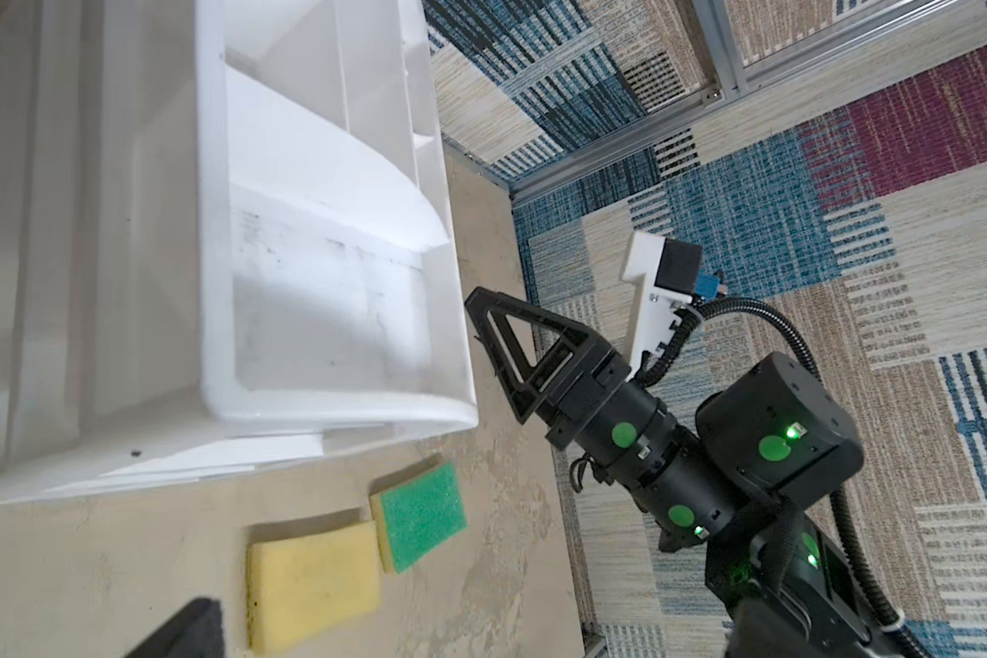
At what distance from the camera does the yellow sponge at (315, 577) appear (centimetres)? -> 40.4 cm
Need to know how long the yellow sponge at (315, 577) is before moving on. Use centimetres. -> 11.1 cm
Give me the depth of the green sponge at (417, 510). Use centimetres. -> 51.5 cm
